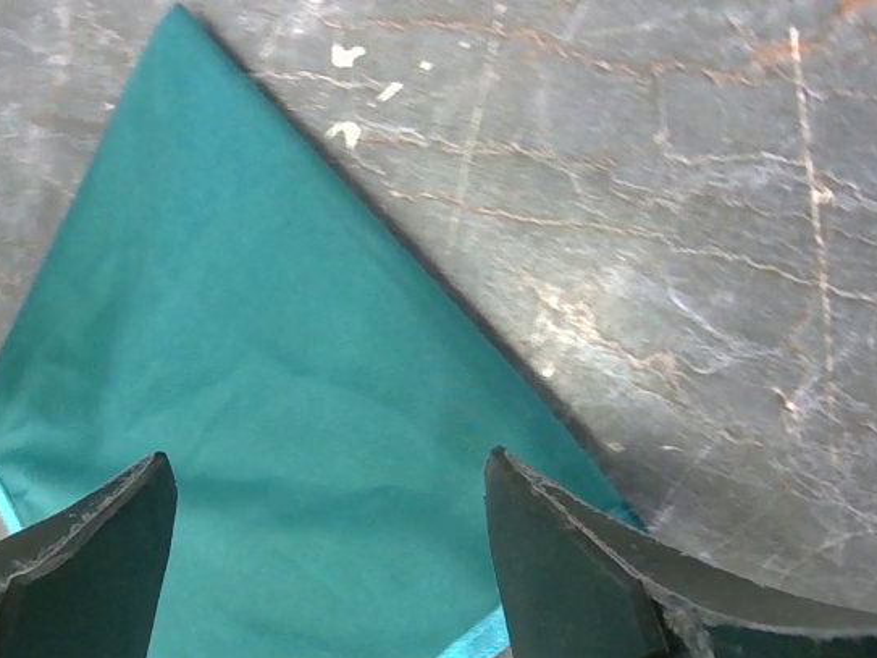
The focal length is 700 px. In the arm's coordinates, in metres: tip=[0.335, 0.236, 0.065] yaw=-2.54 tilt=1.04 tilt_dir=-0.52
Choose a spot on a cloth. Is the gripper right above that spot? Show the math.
Cloth: pixel (241, 338)
Where the gripper would land: (452, 450)
Gap right in the image ≈ -0.084 m
Gap up in the image ≈ 0.035 m
Image right, in the arm's axes = (cos(yaw), sin(yaw)) = (cos(-2.54), sin(-2.54)) = (-0.824, -0.566)
Image up, in the arm's axes = (-sin(yaw), cos(yaw)) = (0.566, -0.824)
Move = gap right · image right + gap up · image up = -0.084 · (-0.824, -0.566) + 0.035 · (0.566, -0.824) = (0.089, 0.019) m
New position = tip + move = (0.335, 0.236) + (0.089, 0.019) = (0.424, 0.255) m
Length of the move = √(0.089² + 0.019²) = 0.091 m
Lined up (within 0.02 m)? 0.091 ≥ 0.02, so no
